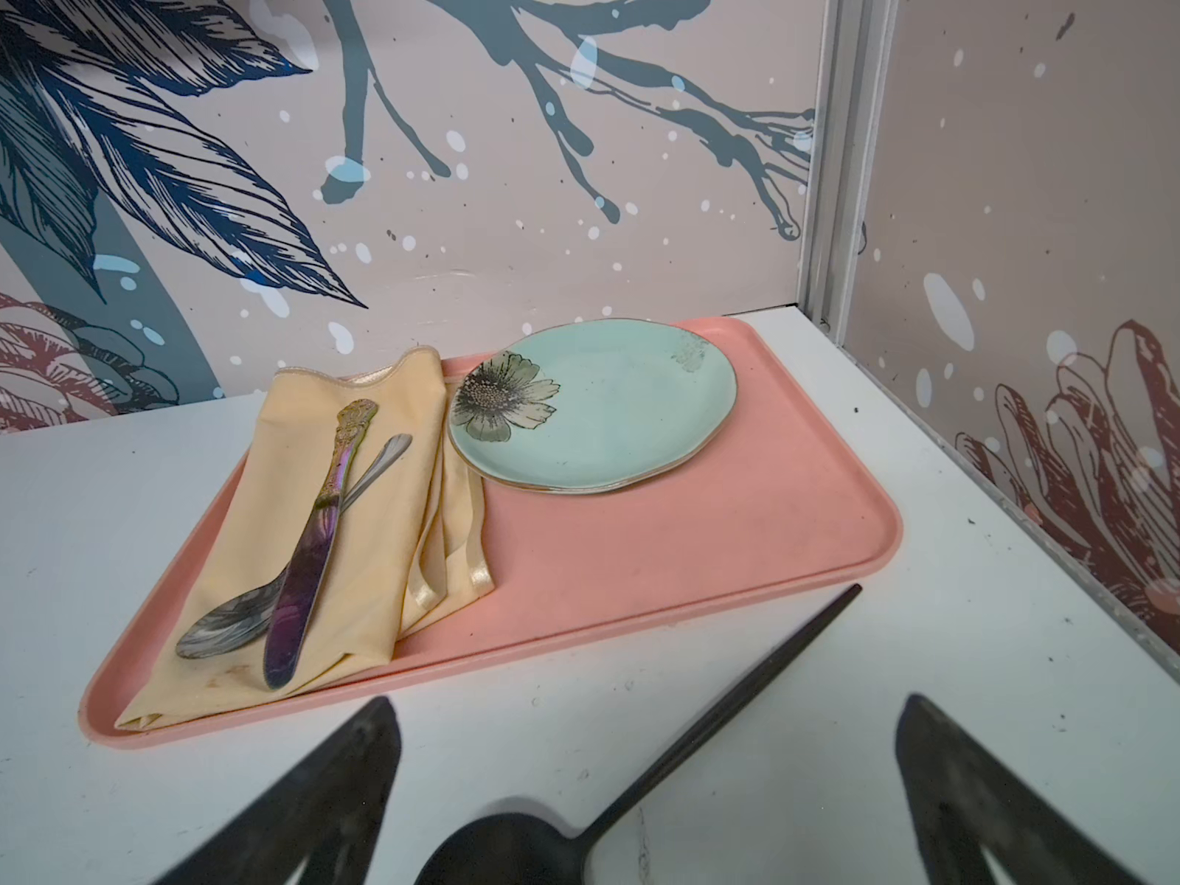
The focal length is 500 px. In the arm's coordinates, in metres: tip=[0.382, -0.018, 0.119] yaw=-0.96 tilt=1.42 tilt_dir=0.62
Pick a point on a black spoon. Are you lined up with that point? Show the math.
Black spoon: pixel (507, 849)
Spot straight below the gripper: below the image
Gap right in the image ≈ -0.051 m
Gap up in the image ≈ 0.011 m
Image right, in the arm's axes = (cos(yaw), sin(yaw)) = (cos(-0.96), sin(-0.96)) = (0.574, -0.819)
Image up, in the arm's axes = (-sin(yaw), cos(yaw)) = (0.819, 0.574)
Move = gap right × image right + gap up × image up = -0.051 × (0.574, -0.819) + 0.011 × (0.819, 0.574) = (-0.020, 0.048) m
Goal = tip + move = (0.382, -0.018) + (-0.020, 0.048) = (0.362, 0.030) m
Length of the move = √((-0.020)² + 0.048²) = 0.052 m
Lined up (within 0.02 m)? 0.052 ≥ 0.02, so no
